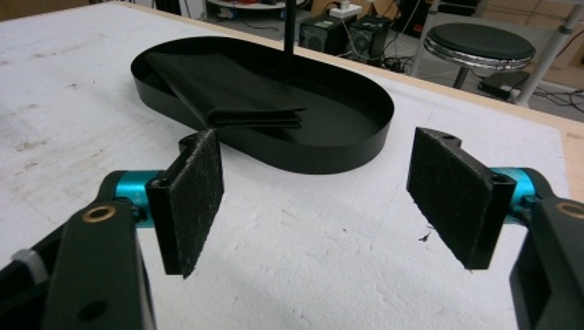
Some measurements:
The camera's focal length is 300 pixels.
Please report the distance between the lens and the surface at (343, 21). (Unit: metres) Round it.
1.65
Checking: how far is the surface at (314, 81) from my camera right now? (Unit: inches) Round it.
14
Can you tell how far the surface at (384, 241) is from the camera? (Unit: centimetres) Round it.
20
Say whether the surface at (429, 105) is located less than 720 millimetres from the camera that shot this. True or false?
True
